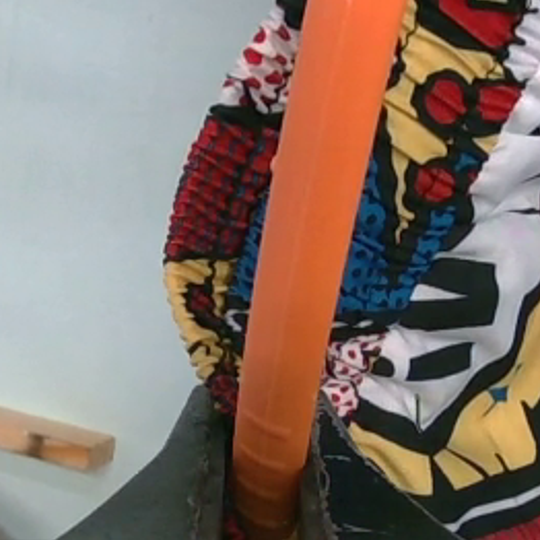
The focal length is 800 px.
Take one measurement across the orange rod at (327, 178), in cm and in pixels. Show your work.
True size ≈ 1.1 cm
Edge pixels: (275, 166), (361, 186)
Size in the image = sqrt((361 - 275)^2 + (186 - 166)^2) = 88 px
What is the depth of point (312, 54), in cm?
9.1
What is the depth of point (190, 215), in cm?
13.2
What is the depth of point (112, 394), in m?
0.38
